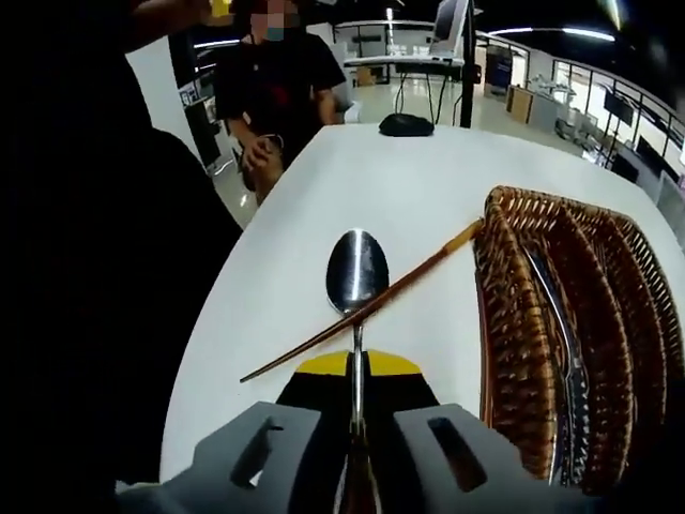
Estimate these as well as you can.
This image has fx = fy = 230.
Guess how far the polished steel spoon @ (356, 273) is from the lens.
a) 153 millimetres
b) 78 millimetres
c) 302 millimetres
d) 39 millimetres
a) 153 millimetres
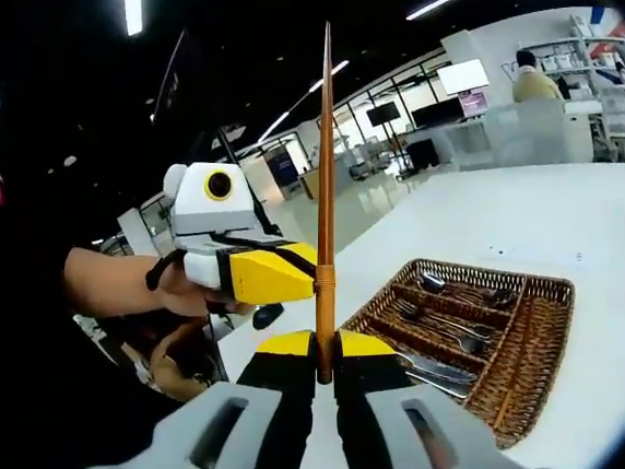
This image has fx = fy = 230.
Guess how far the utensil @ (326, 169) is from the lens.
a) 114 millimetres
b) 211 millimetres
a) 114 millimetres
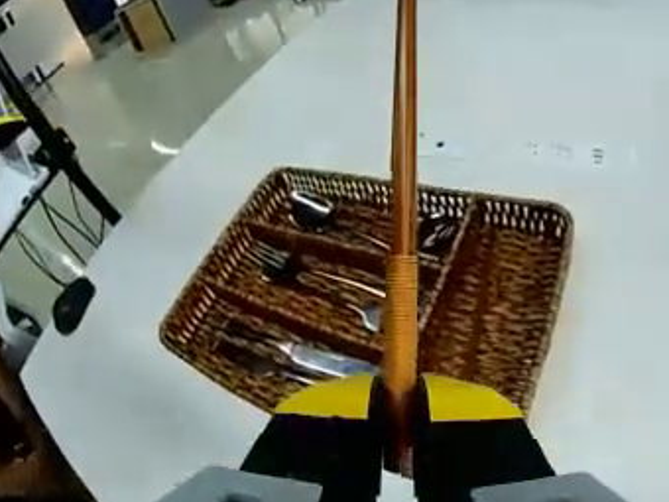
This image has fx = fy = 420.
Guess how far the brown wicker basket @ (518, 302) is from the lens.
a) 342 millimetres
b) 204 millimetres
a) 342 millimetres
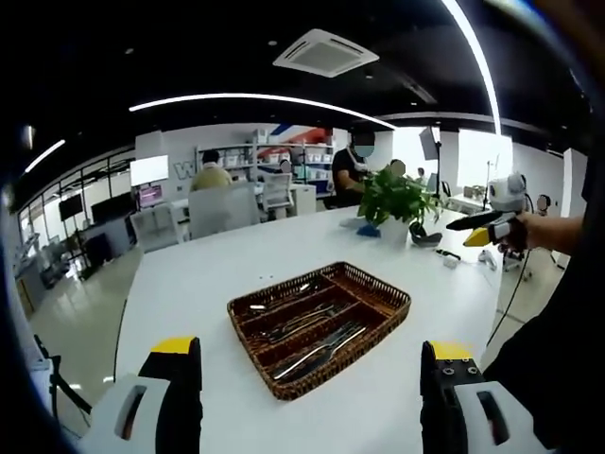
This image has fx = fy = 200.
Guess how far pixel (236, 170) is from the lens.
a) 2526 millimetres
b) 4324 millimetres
b) 4324 millimetres
